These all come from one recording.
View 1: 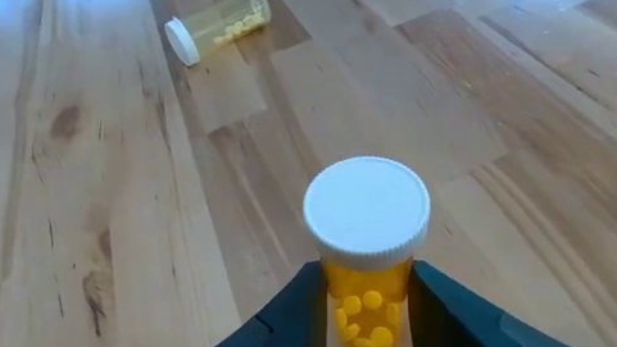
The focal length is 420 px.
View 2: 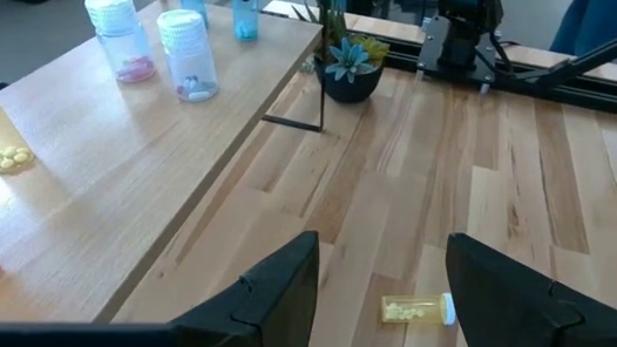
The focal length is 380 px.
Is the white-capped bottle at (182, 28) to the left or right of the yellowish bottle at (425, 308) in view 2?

left

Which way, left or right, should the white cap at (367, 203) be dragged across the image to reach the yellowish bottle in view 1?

left

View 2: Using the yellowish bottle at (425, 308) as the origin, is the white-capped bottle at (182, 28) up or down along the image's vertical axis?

up

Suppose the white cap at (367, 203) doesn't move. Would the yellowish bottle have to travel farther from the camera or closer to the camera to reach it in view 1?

closer

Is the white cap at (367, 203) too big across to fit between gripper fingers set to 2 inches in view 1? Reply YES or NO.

NO

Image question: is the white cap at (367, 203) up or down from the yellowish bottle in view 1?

down

